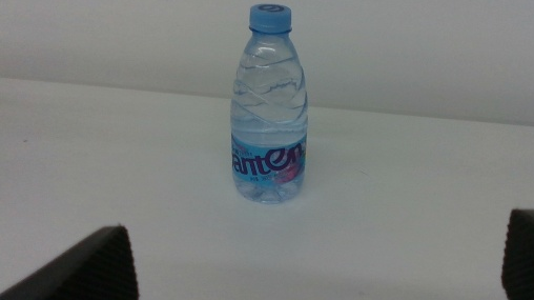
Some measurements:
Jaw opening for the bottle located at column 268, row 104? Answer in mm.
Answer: 60
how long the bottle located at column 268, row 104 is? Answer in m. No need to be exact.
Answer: 0.16
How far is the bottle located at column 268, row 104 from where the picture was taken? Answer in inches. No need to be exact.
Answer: 14
